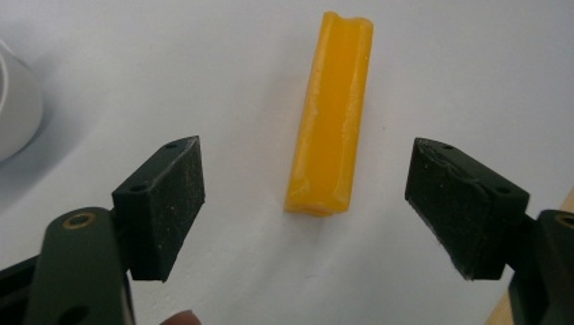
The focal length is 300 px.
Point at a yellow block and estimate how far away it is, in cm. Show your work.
Pixel: (320, 190)
Edges: (304, 110), (359, 120)
Apparent size = sqrt((359 - 304)^2 + (120 - 110)^2) = 56 px
Actual size ≈ 2.7 cm
Distance from the camera = focal length * actual size / apparent size = 300 * 2.7 / 56 = 14.5 cm
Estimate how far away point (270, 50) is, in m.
0.231
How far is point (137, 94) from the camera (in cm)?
21.9
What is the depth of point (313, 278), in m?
0.193
